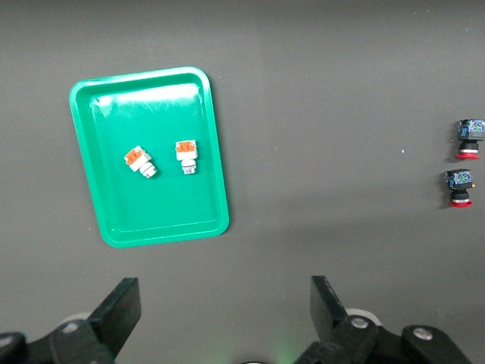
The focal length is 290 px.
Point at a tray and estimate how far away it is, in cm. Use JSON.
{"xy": [152, 110], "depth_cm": 57.4}
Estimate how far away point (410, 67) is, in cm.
56.7
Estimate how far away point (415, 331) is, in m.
0.100
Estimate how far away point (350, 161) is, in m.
0.603
